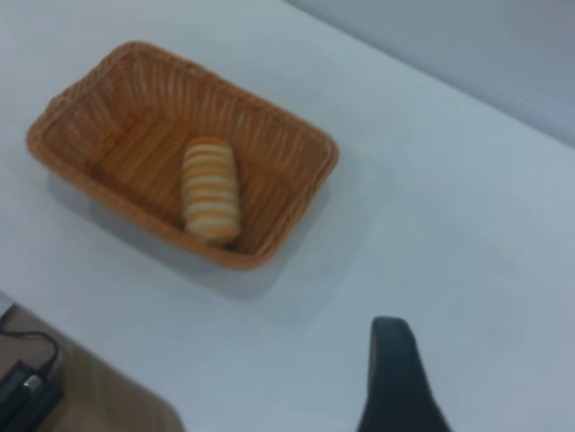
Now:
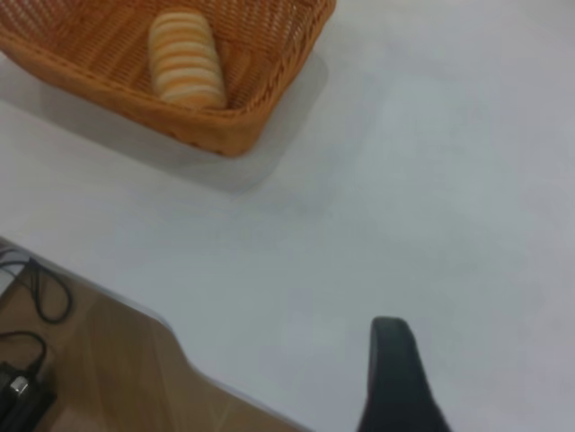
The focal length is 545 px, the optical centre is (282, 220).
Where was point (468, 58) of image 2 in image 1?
[448, 194]
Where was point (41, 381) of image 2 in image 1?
[51, 380]
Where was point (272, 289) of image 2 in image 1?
[262, 396]
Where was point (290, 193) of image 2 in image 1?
[285, 310]
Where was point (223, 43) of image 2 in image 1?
[243, 163]
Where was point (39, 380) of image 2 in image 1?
[50, 379]
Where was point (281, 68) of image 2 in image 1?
[288, 218]
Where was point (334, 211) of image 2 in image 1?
[319, 329]
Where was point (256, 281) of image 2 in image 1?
[250, 388]
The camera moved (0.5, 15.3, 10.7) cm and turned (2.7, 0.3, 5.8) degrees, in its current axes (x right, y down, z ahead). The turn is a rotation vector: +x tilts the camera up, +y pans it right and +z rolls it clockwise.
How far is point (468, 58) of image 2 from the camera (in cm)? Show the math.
In image 1: (448, 194)
Lens distortion: small
With the camera's turn undone = (448, 194) rotated by (-2.7, -0.3, -5.8) degrees = (442, 203)
Disparity in y = 203 - 58 = 145 px
Pixels from centre = 203 - 220 = -17 px
Depth = (focal length · move down - pixels from centre · move ahead) / disparity = (545 · 15.3 - (-17) · 10.7) / 145 = (8338.5 - (-181.9)) / 145 = 8520.4 / 145 = 58.8 cm
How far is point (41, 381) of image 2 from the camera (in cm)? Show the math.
In image 1: (51, 380)
Lens distortion: small
With the camera's turn undone = (51, 380) rotated by (-2.7, -0.3, -5.8) degrees = (63, 432)
Disparity in y = 432 - 381 = 51 px
Pixels from centre = 432 - 220 = 212 px
Depth = (focal length · move down - pixels from centre · move ahead) / disparity = (545 · 15.3 - 212 · 10.7) / 51 = (8338.5 - 2268.4) / 51 = 6070.1 / 51 = 119.0 cm
